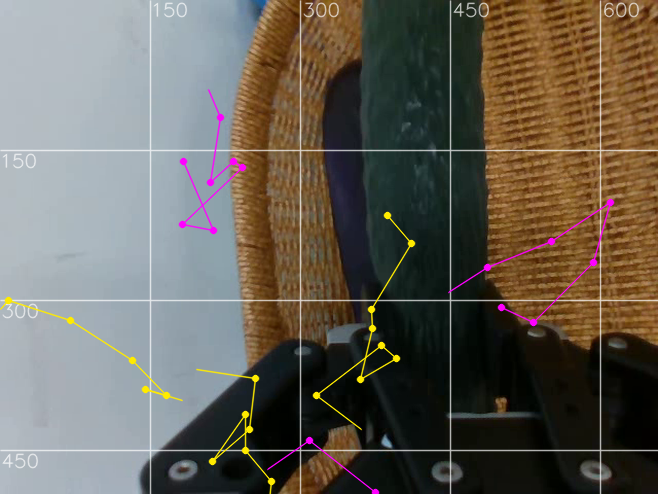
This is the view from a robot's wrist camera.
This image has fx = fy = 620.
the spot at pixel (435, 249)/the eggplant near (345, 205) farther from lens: the eggplant near (345, 205)
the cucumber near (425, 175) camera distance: 0.16m
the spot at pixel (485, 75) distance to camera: 0.32m
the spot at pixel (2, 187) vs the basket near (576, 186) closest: the basket near (576, 186)
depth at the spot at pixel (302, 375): 0.14m
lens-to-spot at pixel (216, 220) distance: 0.38m
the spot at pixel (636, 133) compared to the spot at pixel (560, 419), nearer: the spot at pixel (560, 419)
